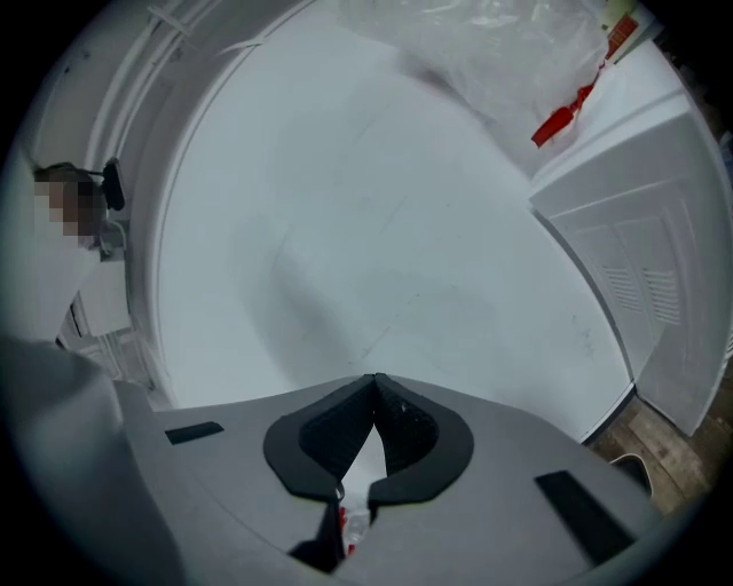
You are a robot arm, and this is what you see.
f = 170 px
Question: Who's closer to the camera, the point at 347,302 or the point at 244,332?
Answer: the point at 347,302

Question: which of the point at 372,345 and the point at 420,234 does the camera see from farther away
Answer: the point at 372,345

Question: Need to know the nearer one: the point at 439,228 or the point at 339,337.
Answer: the point at 439,228

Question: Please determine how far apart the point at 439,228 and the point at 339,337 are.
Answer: about 29 cm

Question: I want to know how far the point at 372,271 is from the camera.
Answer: about 31 cm

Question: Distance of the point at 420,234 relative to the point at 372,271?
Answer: about 11 cm

